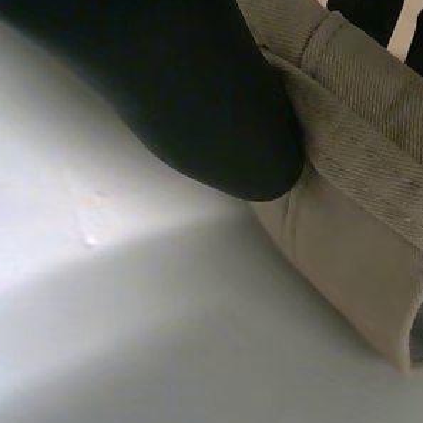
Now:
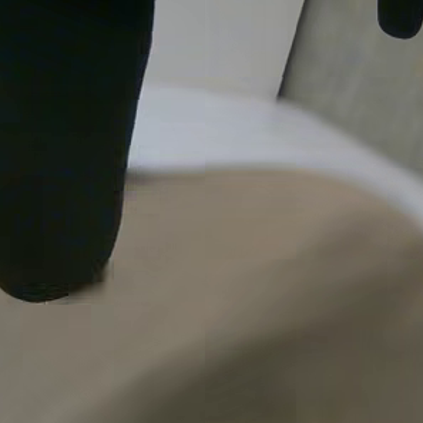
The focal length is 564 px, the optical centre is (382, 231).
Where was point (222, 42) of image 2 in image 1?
out of view
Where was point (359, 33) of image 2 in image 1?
out of view
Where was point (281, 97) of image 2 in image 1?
out of view
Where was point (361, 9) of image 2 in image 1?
out of view
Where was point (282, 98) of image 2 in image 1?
out of view
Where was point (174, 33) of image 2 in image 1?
out of view
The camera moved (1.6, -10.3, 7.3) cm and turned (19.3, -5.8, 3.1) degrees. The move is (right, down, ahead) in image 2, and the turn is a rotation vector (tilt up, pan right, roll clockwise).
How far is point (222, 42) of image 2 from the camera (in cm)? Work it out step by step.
In image 1: out of view, so can't triangulate
Depth by eye ≈ 81.3 cm
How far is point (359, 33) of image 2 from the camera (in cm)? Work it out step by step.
In image 1: out of view, so can't triangulate
Depth by eye ≈ 81.6 cm
